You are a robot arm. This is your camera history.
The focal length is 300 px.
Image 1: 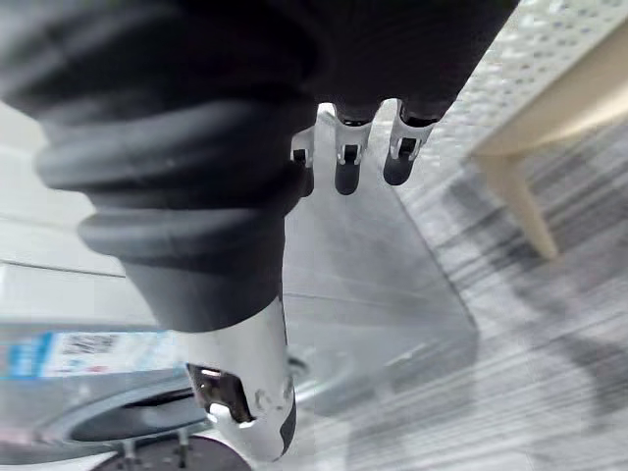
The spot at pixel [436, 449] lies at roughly 591mm from the camera.
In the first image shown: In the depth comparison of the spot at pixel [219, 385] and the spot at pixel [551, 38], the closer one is the spot at pixel [219, 385].
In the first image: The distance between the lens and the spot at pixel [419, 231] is 698mm.
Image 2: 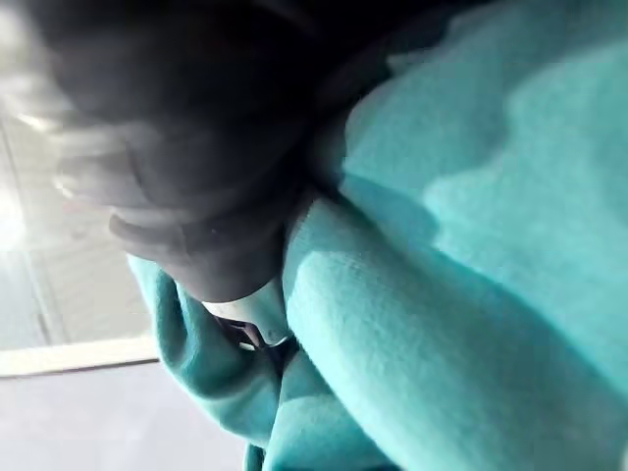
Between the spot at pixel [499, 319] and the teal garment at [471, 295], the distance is 5mm.
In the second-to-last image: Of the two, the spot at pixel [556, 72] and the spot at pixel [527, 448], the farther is the spot at pixel [527, 448].
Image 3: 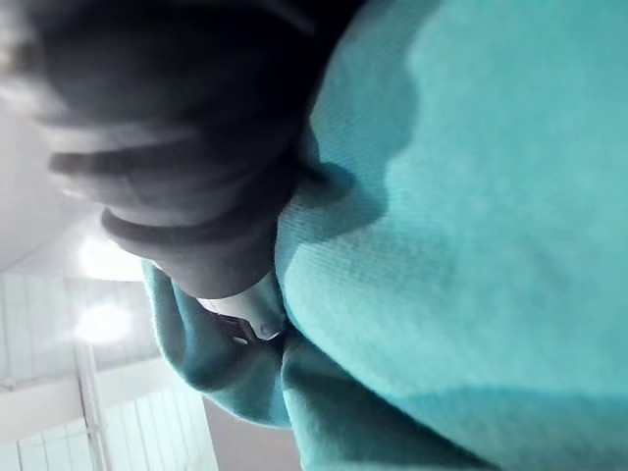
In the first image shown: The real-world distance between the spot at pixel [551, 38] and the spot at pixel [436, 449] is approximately 684mm.
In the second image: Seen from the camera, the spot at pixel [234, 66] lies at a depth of 56mm.
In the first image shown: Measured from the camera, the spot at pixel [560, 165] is 525mm away.
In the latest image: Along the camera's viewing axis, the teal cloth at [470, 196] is 48mm out.
